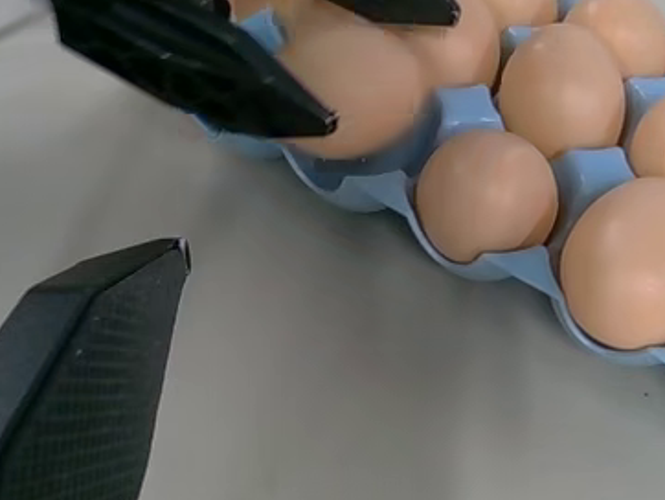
* **the surface at 346,350 camera range:** 0.207 m
* **depth to the surface at 182,247:** 0.101 m
* **the surface at 355,78 or the surface at 566,495 nearer camera:** the surface at 566,495
* **the surface at 355,78 → the surface at 136,429 length:** 0.145 m
